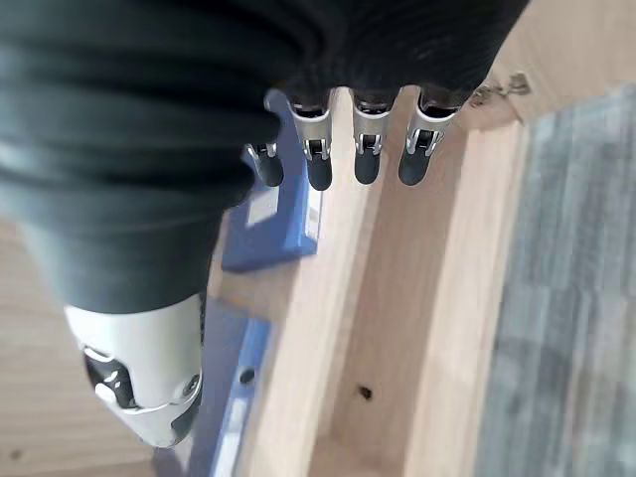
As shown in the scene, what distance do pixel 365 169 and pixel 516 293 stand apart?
1.939 feet

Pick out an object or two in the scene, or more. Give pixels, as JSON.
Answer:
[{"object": "blue folder", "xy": [272, 225]}]

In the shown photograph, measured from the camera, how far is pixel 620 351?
0.49 metres

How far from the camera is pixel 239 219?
548 mm

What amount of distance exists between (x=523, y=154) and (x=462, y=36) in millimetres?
749

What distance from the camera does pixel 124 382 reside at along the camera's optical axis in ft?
0.22

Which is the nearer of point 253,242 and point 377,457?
point 253,242

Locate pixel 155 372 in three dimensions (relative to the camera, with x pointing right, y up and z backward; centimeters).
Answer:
(-3.2, -2.6, -6.9)

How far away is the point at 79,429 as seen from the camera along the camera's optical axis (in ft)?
1.62

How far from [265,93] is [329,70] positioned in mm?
20

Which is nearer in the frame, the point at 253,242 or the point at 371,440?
the point at 253,242

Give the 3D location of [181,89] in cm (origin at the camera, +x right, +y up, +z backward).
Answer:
(-1.8, 2.4, -4.6)

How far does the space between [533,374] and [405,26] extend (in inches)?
27.18

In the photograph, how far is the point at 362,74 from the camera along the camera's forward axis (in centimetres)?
7.4

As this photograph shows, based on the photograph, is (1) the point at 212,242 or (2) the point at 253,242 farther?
(2) the point at 253,242

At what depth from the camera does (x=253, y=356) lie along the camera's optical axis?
433 mm

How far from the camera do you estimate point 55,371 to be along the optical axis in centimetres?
47.3

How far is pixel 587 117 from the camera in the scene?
0.60 m
